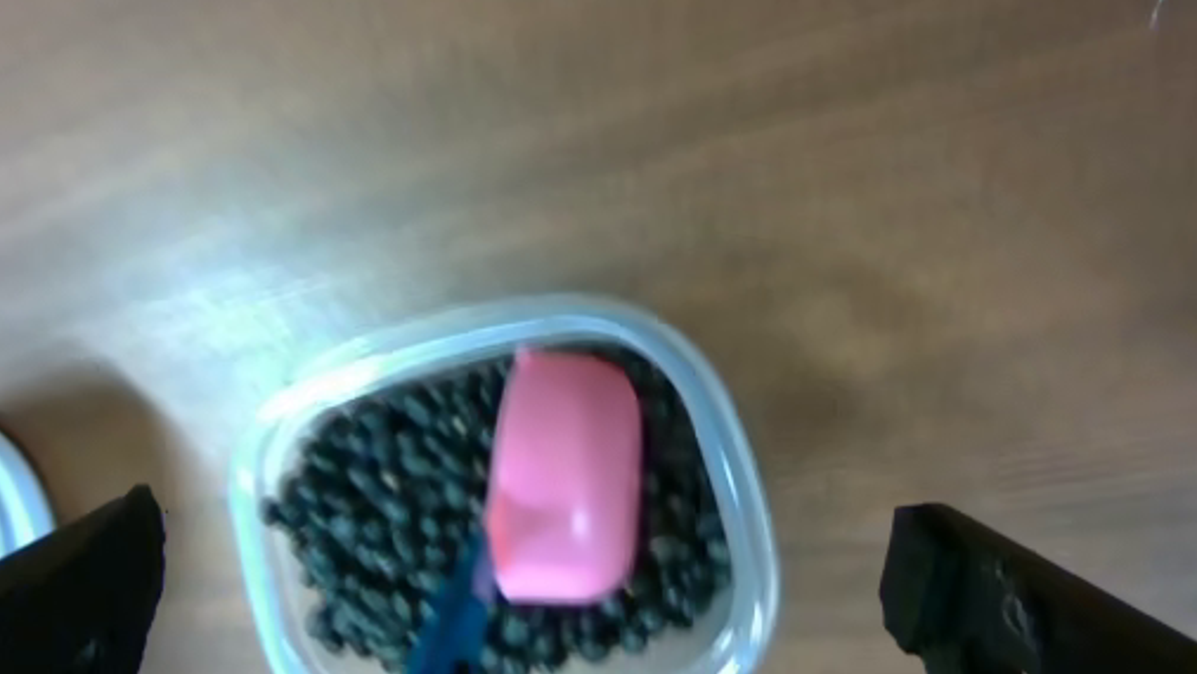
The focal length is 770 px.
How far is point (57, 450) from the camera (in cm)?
37.4
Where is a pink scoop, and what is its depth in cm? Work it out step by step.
Position in the image: (561, 495)
Edges: (556, 601), (571, 356)
Apparent size = sqrt((571 - 556)**2 + (601 - 356)**2) = 245 px
Real size ~ 6.7 cm
Depth = focal length * real size / apparent size = 770 * 6.7 / 245 = 21.1 cm
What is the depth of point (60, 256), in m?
0.38
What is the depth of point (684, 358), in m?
0.20
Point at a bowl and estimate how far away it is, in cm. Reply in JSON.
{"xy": [337, 372], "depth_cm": 24.0}
